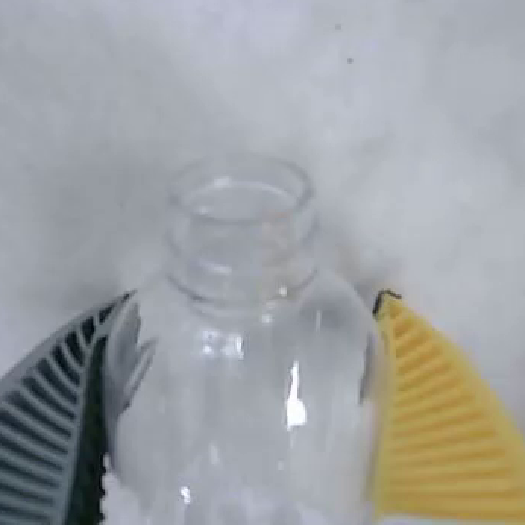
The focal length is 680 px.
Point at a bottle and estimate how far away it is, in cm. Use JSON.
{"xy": [242, 357], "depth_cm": 10.4}
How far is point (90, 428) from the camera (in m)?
0.099
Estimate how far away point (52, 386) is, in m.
0.103
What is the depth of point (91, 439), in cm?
9.8
